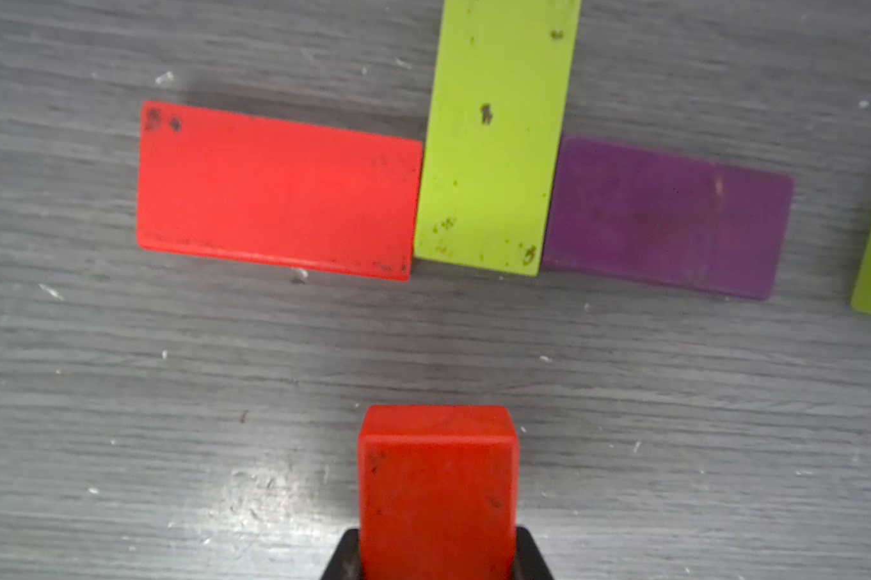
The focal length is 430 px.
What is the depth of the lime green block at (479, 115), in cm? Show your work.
Actual span ≈ 2.9 cm
Opposite edges: (430, 108), (560, 128)
Apparent span = √((560 - 430)² + (128 - 108)²) = 132 px
Depth = focal length · actual span / apparent span = 430 · 2.9 / 132 = 9.4 cm
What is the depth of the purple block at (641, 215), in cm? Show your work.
Actual span ≈ 5.6 cm
Opposite edges: (551, 200), (783, 239)
Apparent span = √((783 - 551)² + (239 - 200)²) = 235 px
Depth = focal length · actual span / apparent span = 430 · 5.6 / 235 = 10.2 cm
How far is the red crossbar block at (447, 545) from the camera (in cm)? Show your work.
Actual span ≈ 2.8 cm
Opposite edges: (360, 545), (514, 545)
Apparent span = 514 - 360 = 154 px
Depth = focal length · actual span / apparent span = 430 · 2.8 / 154 = 7.8 cm
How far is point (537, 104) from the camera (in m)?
0.094
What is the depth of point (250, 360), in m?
0.110
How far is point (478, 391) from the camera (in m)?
0.115
